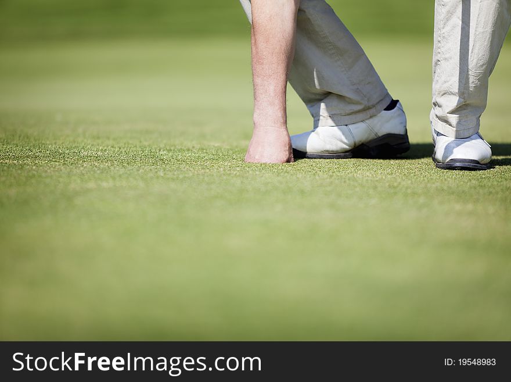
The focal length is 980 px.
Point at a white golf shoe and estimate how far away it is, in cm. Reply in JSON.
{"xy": [357, 137], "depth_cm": 209.3}
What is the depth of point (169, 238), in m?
1.399
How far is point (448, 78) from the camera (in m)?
1.959
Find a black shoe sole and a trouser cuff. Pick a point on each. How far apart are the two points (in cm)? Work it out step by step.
Black shoe sole: at (367, 149), depth ≈ 212.4 cm
Trouser cuff: at (352, 117), depth ≈ 211.1 cm
Offset across the image ≈ 7.7 cm
Depth offset = 212.4 - 211.1 = 1.3 cm
Straight-line distance = sqrt(offset across the image^2 + depth offset^2) = sqrt(7.7^2 + 1.3^2) = 7.8 cm
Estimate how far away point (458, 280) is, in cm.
129.9
